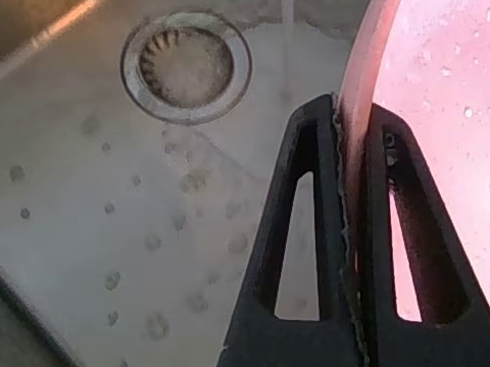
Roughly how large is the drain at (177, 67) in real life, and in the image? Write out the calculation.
Physical size ≈ 11.9 cm
Edges: (121, 67), (250, 67)
Size in the image = 250 − 121 = 129 px
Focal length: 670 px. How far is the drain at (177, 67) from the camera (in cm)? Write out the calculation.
Distance = focal length × physical size ÷ size in the image = 670 × 11.9 ÷ 129 = 61.8 cm
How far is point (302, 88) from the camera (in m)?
0.620
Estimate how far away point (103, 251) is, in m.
0.542
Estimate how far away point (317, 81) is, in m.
0.624
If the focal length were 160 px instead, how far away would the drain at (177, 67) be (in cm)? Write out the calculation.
Distance = focal length × physical size ÷ size in the image = 160 × 11.9 ÷ 129 = 14.8 cm
